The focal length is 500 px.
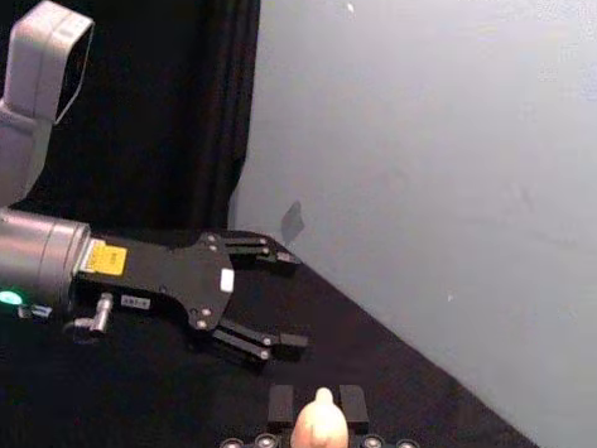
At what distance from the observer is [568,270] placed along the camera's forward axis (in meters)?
0.426

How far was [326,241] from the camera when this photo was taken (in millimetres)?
734

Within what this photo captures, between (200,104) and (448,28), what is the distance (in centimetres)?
52.6

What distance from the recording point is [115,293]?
30.3 centimetres

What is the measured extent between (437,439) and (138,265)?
290 millimetres

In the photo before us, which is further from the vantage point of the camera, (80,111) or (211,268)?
(80,111)

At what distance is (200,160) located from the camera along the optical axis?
93.6 centimetres

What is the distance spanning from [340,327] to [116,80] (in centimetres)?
60.6

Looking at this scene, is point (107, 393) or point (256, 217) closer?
point (107, 393)

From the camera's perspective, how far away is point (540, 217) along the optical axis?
44.9cm

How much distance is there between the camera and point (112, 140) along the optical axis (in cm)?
91.2

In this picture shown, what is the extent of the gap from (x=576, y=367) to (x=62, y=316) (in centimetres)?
40.6

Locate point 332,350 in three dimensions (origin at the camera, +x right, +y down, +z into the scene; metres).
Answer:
(0.037, 0.137, 0.533)

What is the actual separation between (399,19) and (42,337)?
0.525 metres

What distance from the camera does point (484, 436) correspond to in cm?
43.1

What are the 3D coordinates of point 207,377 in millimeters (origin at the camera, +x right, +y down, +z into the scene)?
(-83, 140, 444)

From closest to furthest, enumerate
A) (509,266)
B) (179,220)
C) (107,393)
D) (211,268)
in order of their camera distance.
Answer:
(211,268) < (107,393) < (509,266) < (179,220)

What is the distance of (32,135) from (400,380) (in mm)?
400

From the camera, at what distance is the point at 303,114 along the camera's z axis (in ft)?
2.579

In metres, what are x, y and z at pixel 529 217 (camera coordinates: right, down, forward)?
(0.212, -0.005, 0.458)

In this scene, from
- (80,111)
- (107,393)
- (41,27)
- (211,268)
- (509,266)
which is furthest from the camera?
(80,111)

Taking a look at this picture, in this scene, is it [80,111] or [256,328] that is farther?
[80,111]

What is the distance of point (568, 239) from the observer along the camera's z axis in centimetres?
42.7
